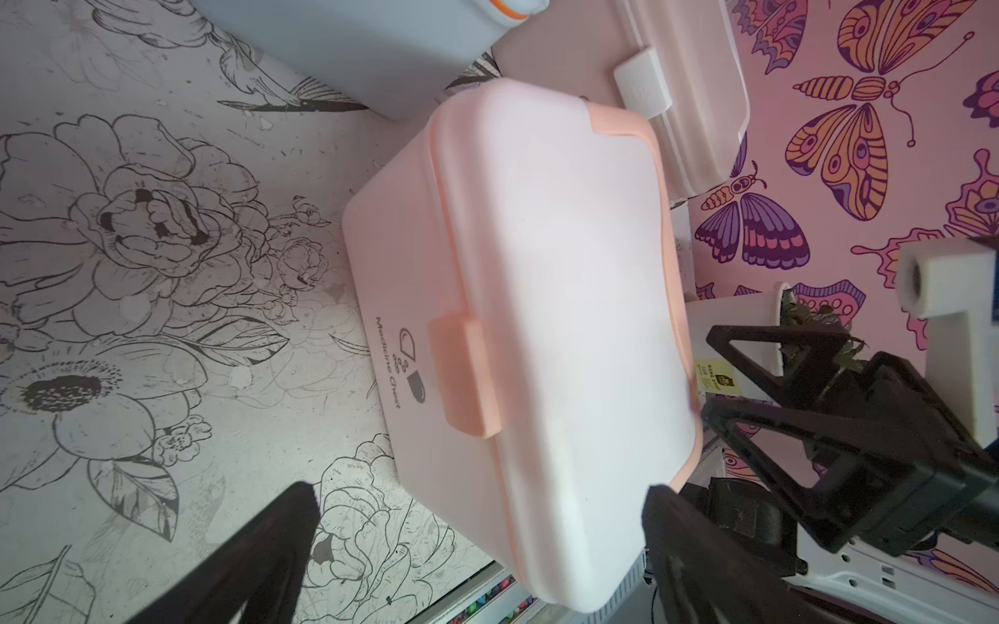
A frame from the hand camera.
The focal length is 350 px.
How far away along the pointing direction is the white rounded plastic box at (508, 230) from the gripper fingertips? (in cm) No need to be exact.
6 centimetres in the pointing direction.
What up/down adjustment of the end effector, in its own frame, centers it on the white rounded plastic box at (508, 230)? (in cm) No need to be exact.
Move 5 centimetres up.
